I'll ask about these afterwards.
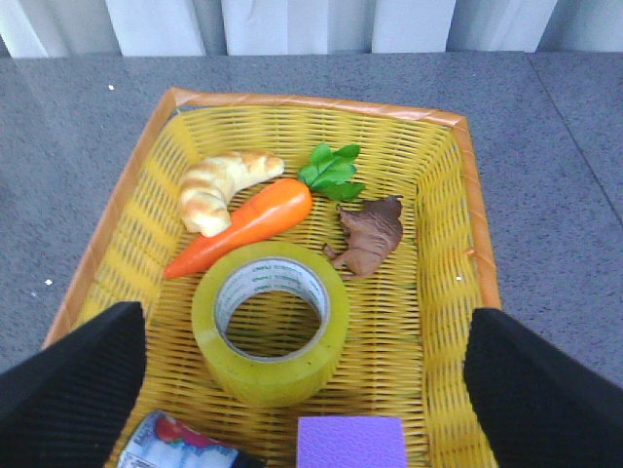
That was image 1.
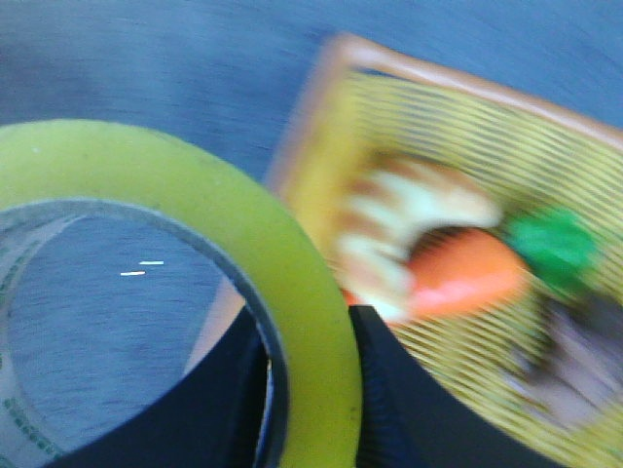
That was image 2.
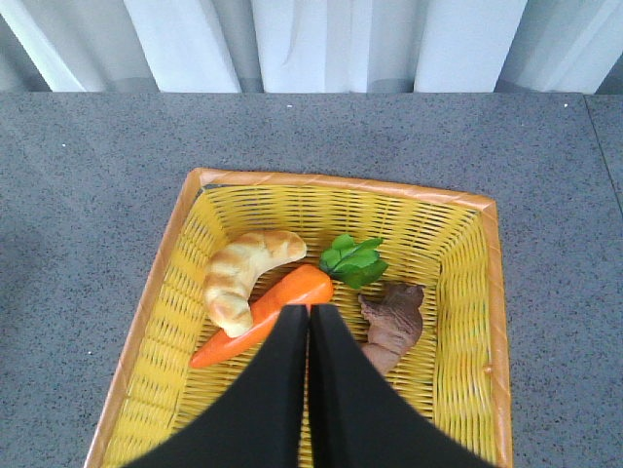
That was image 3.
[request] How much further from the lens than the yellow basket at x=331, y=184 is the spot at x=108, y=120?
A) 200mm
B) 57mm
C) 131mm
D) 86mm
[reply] C) 131mm
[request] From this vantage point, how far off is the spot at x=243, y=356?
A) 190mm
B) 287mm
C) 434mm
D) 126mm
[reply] C) 434mm
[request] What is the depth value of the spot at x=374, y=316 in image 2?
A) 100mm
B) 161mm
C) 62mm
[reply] A) 100mm
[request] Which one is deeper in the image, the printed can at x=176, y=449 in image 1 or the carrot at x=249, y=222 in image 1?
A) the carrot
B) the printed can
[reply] A) the carrot
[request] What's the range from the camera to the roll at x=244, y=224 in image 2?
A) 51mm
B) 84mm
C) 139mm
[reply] B) 84mm
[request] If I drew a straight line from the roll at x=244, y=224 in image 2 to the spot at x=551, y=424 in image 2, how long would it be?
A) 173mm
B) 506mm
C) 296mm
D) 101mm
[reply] C) 296mm
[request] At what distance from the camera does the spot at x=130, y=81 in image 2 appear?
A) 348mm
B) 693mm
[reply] A) 348mm
